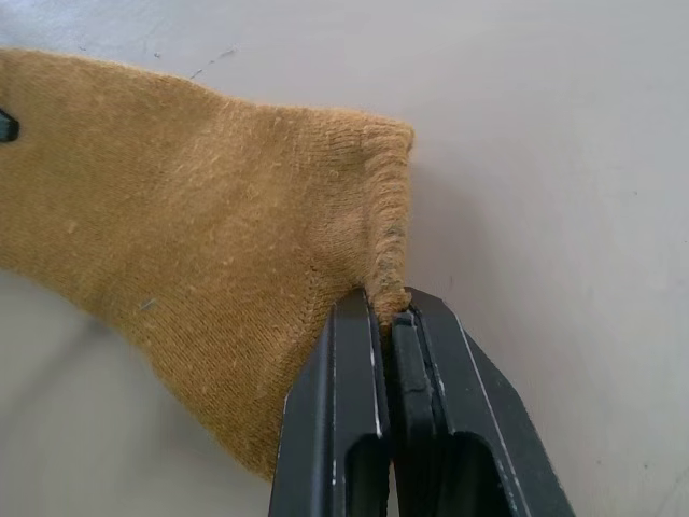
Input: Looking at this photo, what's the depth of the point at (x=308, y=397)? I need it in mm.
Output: Roughly 62 mm.
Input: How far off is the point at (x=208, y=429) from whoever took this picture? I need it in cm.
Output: That's 9.7 cm.
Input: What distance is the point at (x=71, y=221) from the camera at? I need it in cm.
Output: Maybe 12.4 cm.
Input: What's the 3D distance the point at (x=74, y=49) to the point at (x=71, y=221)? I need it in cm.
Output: Around 8.4 cm.
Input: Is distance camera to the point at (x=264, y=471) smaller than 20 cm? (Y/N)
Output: Y
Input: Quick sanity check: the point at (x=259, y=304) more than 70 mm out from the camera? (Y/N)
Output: Y
